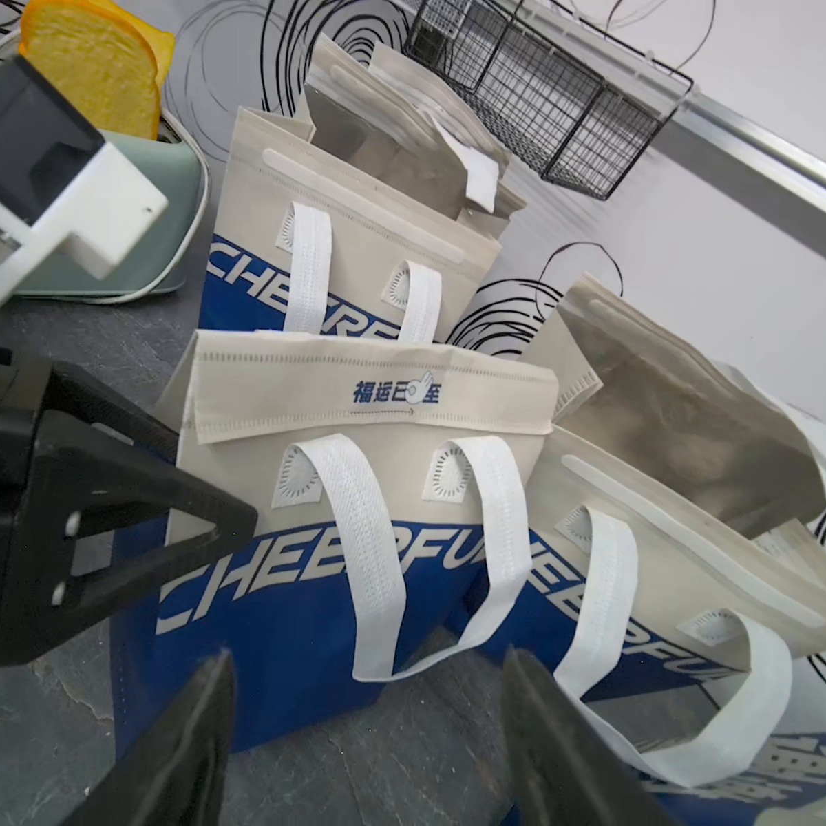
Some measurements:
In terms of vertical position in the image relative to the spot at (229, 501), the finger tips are further down.
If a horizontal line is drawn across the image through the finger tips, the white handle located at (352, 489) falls above it.
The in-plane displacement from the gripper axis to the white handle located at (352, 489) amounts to 8 millimetres left and 20 millimetres down.
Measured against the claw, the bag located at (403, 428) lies right.
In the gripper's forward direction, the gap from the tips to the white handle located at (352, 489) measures 90 millimetres.
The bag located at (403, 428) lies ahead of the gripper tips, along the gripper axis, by 125 millimetres.
